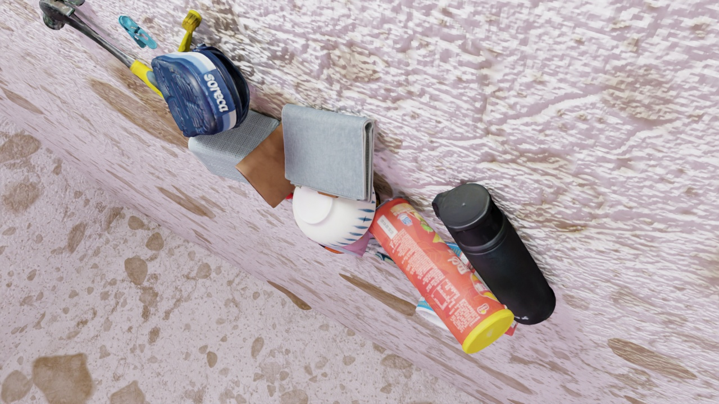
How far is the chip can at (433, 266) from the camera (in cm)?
65.3
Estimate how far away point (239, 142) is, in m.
0.692
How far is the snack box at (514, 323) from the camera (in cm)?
73.4
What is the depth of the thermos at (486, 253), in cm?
64.0
